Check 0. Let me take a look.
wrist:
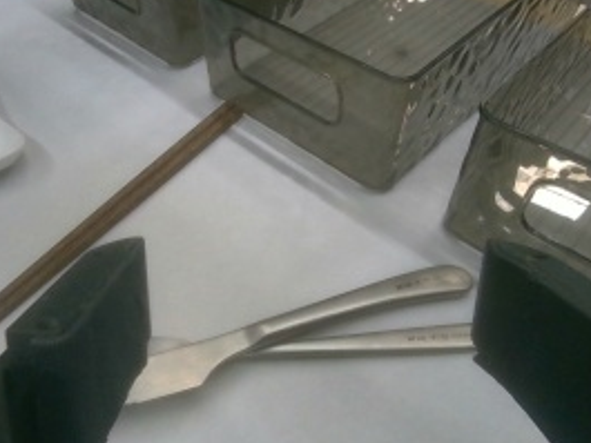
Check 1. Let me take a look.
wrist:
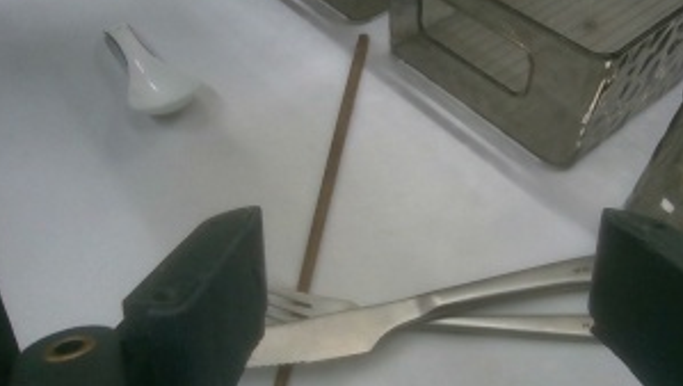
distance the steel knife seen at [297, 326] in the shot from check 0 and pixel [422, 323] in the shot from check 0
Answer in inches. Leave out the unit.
2.3
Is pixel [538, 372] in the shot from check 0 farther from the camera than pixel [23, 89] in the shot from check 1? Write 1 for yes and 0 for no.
0
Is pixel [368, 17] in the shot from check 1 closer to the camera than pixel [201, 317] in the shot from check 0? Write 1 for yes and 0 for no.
0
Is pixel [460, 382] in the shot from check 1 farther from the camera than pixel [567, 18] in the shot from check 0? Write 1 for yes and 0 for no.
0
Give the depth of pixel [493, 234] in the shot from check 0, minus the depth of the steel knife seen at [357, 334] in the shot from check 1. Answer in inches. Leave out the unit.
1.5
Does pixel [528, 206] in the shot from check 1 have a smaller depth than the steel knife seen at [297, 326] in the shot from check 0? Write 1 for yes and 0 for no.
0
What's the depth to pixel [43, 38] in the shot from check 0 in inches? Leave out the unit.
15.3
